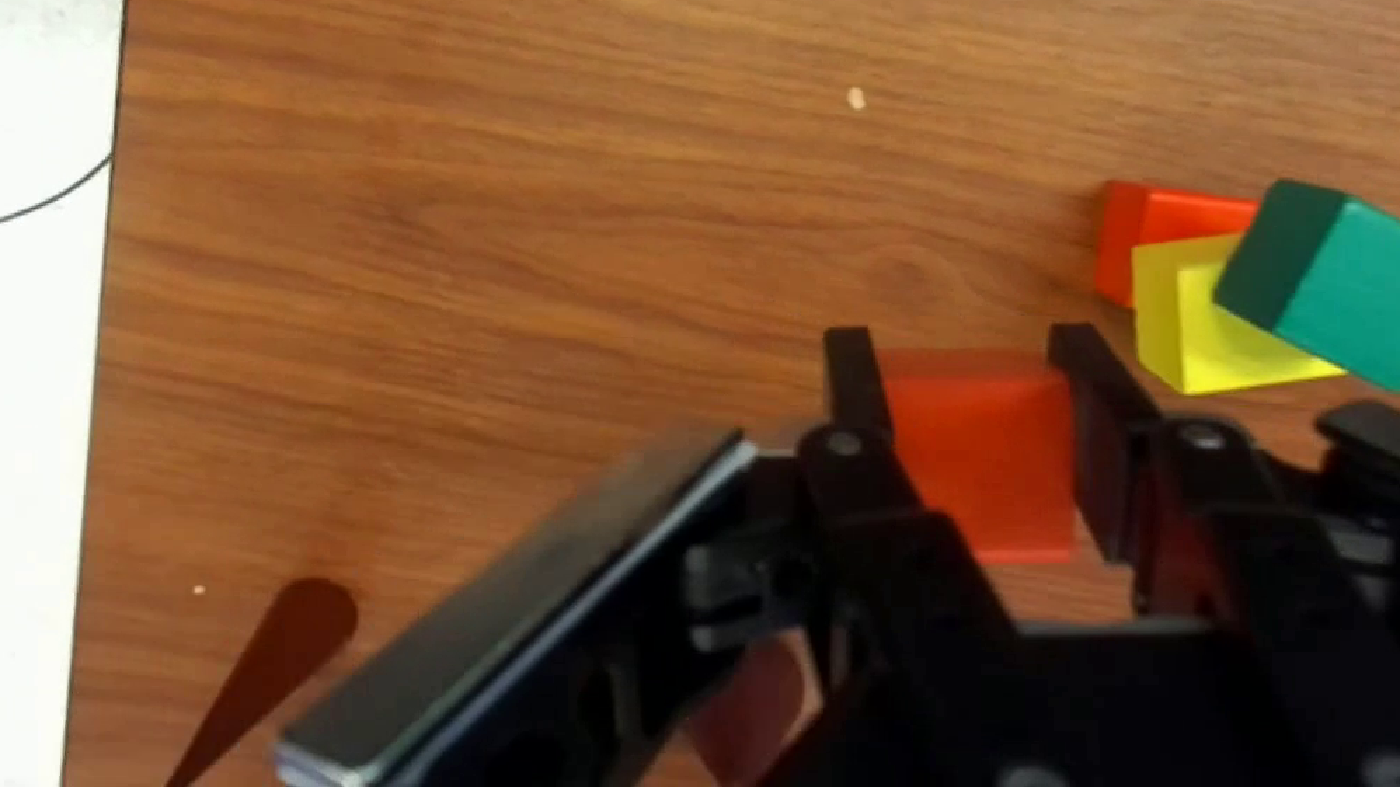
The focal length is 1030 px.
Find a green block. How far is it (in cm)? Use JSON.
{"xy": [1375, 288], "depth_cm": 18.5}
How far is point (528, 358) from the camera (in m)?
0.29
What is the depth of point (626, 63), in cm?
27.5
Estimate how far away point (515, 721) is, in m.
0.08
